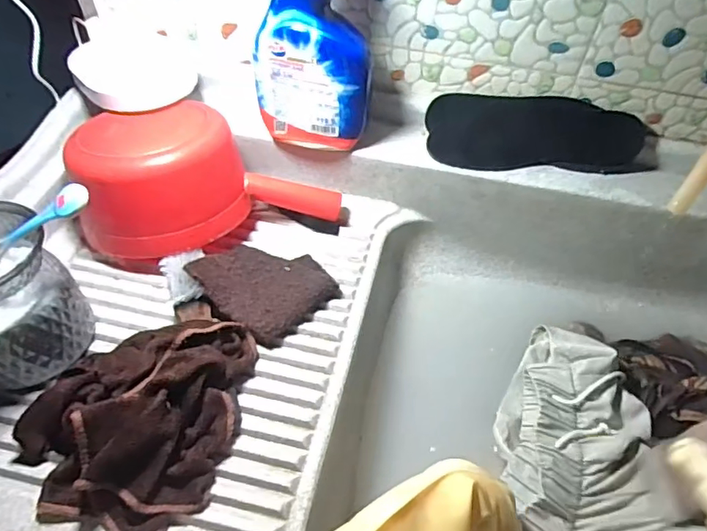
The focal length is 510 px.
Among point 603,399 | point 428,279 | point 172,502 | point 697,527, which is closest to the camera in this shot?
point 172,502

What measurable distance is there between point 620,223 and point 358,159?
12.28 inches

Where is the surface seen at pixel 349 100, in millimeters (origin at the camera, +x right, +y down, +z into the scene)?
(-4, -177, 547)

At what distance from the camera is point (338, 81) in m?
0.528

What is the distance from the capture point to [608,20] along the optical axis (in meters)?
0.497

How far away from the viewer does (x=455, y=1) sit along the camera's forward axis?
51.9cm

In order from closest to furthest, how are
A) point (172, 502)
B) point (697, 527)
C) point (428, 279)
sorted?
point (172, 502)
point (697, 527)
point (428, 279)

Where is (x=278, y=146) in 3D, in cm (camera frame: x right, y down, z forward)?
(-9.0, -14.3, 61.8)

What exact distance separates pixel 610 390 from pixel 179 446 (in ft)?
1.413

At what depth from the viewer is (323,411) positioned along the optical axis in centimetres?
45.6

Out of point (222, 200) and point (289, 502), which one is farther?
point (222, 200)

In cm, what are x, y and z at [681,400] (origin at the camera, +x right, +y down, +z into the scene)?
(36.9, 15.2, 56.7)

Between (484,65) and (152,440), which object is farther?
(484,65)

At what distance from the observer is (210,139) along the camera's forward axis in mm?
529

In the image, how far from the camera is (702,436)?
43.9cm

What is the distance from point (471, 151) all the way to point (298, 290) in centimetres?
26.6

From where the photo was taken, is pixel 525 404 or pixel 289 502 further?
pixel 525 404

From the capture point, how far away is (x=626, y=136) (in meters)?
0.563

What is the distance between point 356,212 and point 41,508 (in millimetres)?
411

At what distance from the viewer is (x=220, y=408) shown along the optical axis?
423 mm

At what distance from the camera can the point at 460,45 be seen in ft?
1.822

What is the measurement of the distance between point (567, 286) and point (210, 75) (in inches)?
20.83

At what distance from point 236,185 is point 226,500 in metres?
0.307
